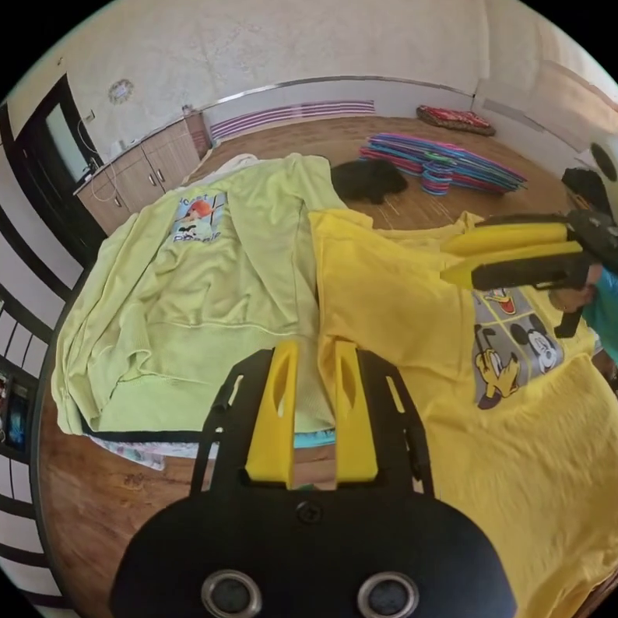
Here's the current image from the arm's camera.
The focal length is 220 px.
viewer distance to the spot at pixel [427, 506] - 3.7 cm
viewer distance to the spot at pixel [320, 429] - 20.5 cm
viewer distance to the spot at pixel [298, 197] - 43.5 cm
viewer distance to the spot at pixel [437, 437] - 20.3 cm
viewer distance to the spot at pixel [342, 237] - 34.1 cm
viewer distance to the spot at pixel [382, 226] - 44.4 cm
